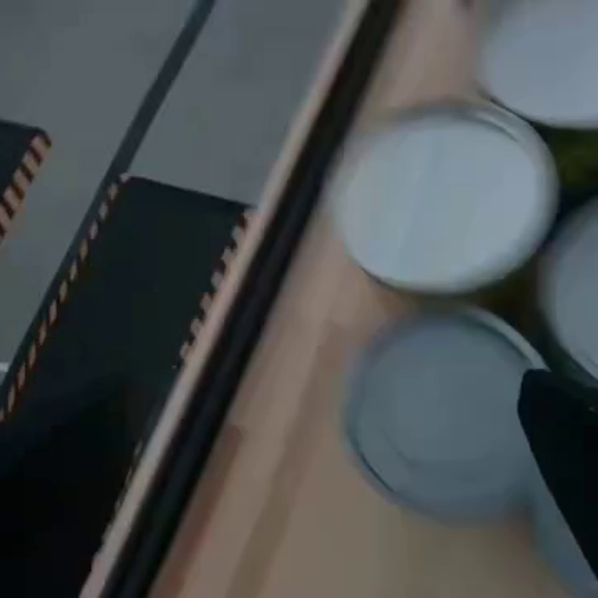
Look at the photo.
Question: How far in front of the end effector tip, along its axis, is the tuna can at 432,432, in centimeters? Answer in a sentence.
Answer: Measured along the approach axis, the fingertips are short of the tuna can at 432,432 by 4.1 cm.

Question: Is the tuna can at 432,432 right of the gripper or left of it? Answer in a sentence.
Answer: To line up with the tuna can at 432,432, the gripper must shift right.

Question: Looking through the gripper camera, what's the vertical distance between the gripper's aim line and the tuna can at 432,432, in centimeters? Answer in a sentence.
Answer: In the gripper's frame, the tuna can at 432,432 sits relative to its pointing line, up or down, at 3.6 cm down.

